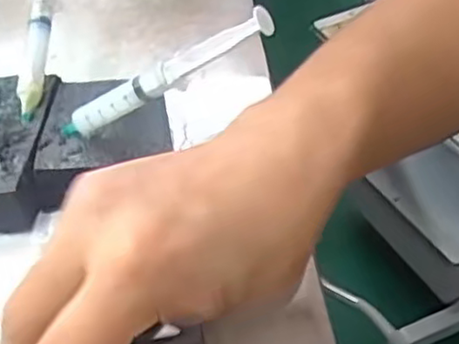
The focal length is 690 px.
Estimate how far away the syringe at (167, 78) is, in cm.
39.7
